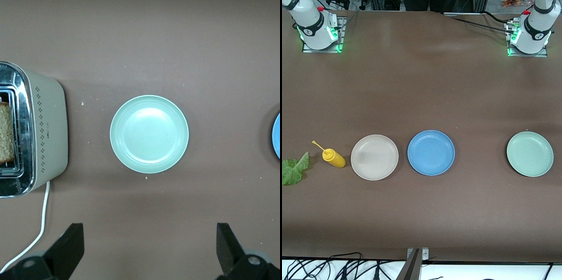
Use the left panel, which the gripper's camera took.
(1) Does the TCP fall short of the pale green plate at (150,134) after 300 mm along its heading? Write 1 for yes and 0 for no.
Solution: 1
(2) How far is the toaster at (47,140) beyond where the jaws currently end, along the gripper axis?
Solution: Roughly 30.3 cm ahead of the tips.
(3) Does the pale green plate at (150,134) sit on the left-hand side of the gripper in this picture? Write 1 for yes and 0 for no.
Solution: 1
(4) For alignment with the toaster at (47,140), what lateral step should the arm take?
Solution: Best guess: 23.3 cm to the left.
